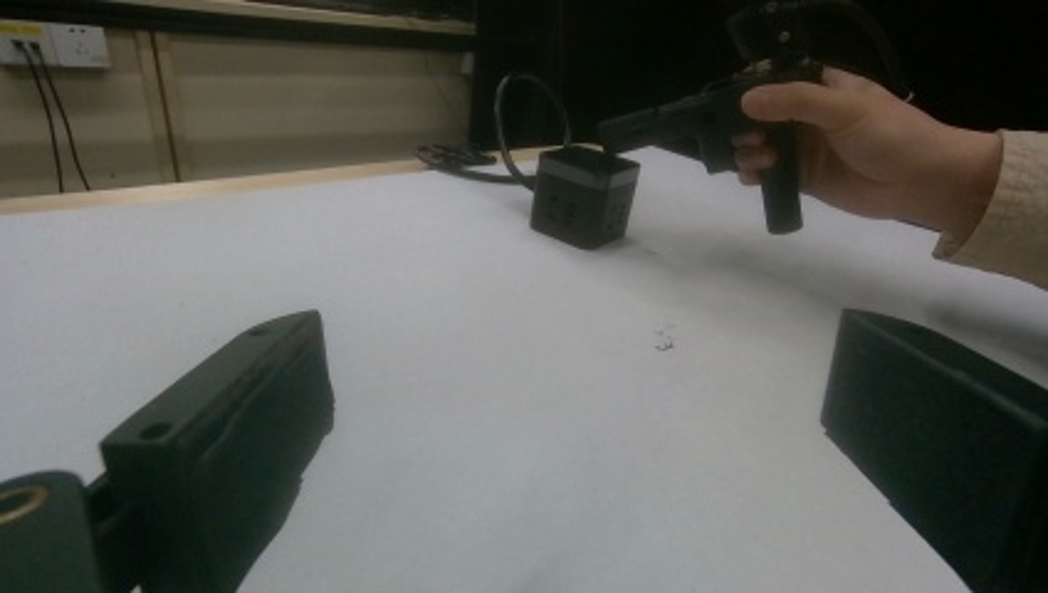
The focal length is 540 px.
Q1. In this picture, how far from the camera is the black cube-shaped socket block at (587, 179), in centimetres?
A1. 36.6

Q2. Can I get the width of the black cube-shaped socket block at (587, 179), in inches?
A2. 2.8

